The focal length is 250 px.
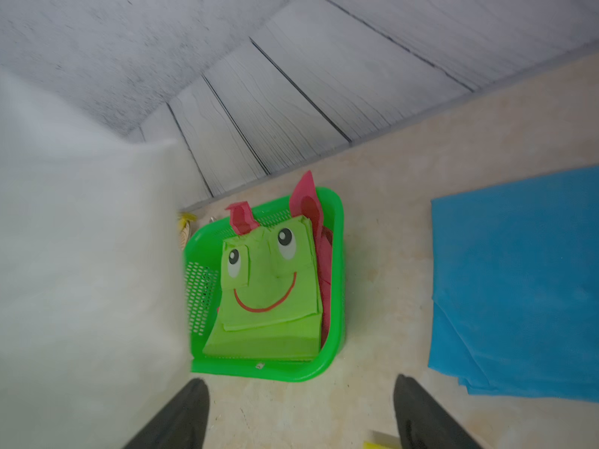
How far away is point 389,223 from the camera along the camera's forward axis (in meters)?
0.409

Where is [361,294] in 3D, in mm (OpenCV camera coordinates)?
(96, 101, 381)

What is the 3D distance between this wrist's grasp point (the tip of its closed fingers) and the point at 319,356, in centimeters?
20.6

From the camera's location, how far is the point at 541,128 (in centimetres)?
35.0

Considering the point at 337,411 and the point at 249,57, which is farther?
the point at 249,57

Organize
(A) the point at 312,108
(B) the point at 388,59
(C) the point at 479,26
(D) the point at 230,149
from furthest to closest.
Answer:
1. (D) the point at 230,149
2. (A) the point at 312,108
3. (B) the point at 388,59
4. (C) the point at 479,26

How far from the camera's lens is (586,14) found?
0.331 metres

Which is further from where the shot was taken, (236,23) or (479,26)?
(236,23)

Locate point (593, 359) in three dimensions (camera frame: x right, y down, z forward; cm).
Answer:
(26.2, 11.1, 21.4)

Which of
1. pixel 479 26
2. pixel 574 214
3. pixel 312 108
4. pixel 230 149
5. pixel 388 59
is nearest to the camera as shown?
pixel 574 214

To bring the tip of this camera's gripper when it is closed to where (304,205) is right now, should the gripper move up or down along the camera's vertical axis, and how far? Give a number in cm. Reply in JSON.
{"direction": "up", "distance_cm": 8.2}

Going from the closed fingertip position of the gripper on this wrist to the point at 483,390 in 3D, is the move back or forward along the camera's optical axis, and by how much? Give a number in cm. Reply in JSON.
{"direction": "forward", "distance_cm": 15.1}

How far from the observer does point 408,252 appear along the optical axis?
36.9 centimetres

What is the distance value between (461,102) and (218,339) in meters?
0.570

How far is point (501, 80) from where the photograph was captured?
40.5 cm

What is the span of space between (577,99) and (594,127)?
0.171 ft

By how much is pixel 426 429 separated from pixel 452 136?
45.5 cm

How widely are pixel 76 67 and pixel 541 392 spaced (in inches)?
34.62

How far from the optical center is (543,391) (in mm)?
222

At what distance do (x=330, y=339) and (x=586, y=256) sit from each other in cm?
27.2

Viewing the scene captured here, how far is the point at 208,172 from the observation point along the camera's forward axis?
0.729 m

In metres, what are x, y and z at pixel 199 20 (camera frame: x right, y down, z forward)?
(-0.169, -0.322, 0.447)

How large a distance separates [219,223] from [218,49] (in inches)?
11.94

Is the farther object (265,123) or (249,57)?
(265,123)

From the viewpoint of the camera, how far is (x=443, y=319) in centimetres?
28.8

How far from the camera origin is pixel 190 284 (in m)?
0.517

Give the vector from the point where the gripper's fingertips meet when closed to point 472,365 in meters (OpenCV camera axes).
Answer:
(0.181, 0.083, 0.163)
